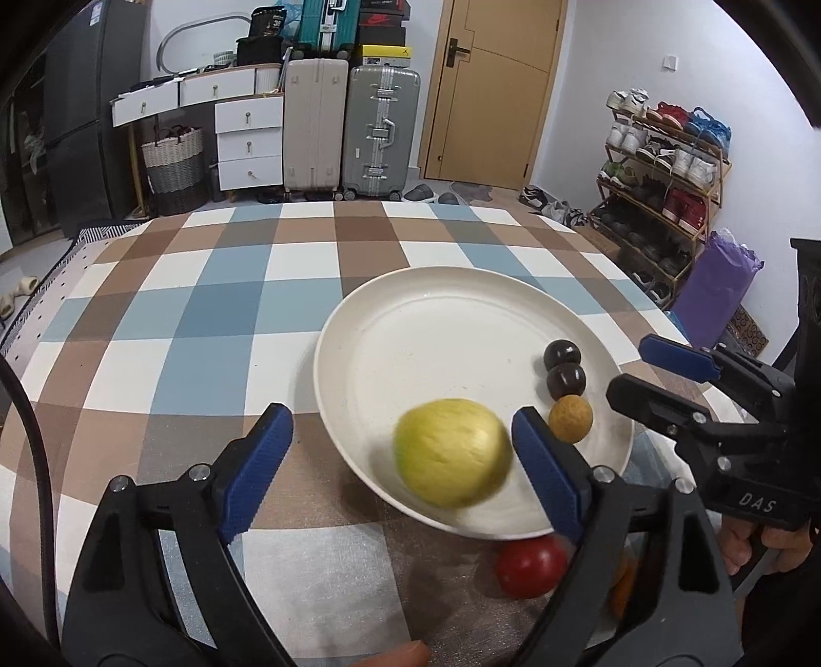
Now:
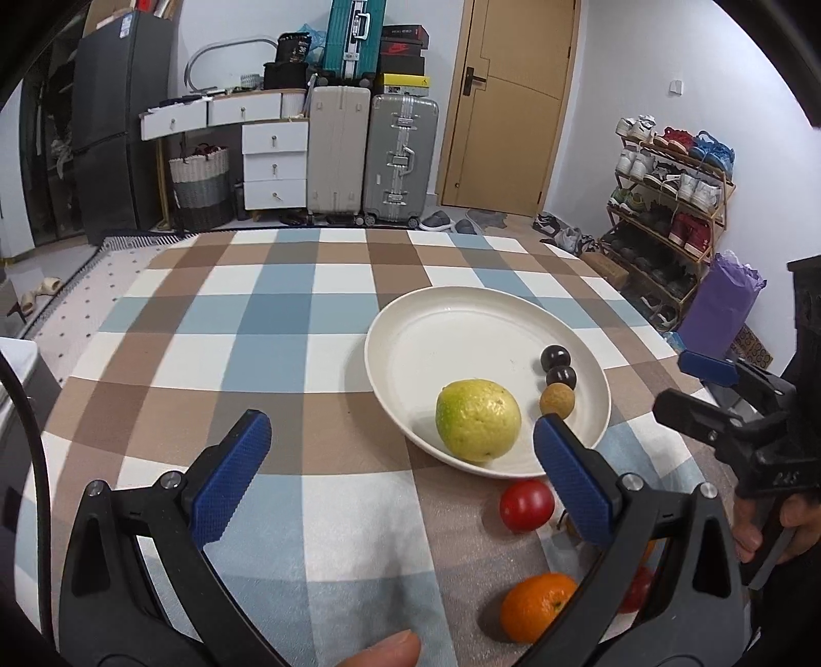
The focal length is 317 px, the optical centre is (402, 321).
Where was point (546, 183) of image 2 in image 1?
[533, 156]
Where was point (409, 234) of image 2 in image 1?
[384, 205]
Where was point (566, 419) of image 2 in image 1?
[578, 442]
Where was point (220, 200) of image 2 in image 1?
[195, 183]
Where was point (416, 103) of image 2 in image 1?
[397, 74]
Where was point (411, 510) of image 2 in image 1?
[381, 574]
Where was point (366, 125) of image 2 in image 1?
[343, 97]
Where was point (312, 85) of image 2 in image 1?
[287, 59]
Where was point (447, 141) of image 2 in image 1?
[429, 113]
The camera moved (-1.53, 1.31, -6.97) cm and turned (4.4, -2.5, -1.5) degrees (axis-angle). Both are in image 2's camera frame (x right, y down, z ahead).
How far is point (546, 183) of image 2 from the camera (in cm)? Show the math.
Match in image 1: (533, 156)
Lens distortion: too large to triangulate
Depth by eye ~ 271.5 cm
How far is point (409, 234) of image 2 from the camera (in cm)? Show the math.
Match in image 1: (384, 205)
Lens distortion: small
With the camera's turn undone = (384, 205) rotated by (-4.4, 2.5, 1.5) degrees = (401, 232)
Parallax in x = 401 - 409 = -8 px, too small to triangulate
Depth by eye ~ 55.7 cm
